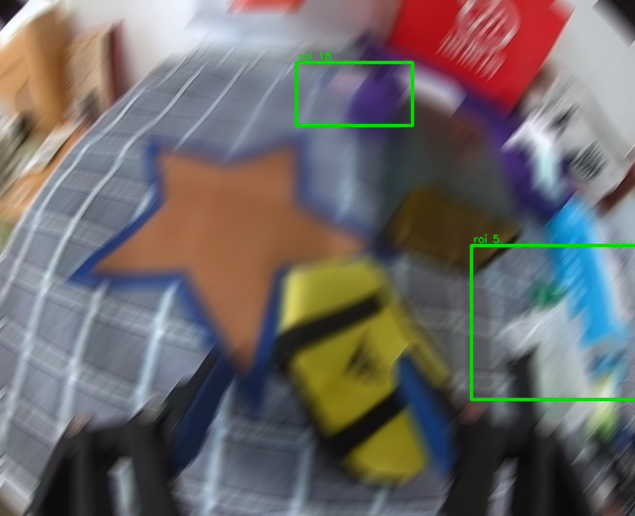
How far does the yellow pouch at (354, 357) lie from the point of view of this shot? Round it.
11 cm
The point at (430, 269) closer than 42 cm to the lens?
yes
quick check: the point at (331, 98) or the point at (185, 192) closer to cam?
the point at (185, 192)
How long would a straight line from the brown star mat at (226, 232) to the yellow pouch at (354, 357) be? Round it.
10 cm
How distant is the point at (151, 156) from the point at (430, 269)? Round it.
22 cm
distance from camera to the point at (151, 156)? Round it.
17 cm
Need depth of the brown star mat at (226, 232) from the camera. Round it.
16 cm
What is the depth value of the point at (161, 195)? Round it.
16 cm
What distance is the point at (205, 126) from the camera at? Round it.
20 cm
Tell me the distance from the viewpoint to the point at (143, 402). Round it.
10 cm
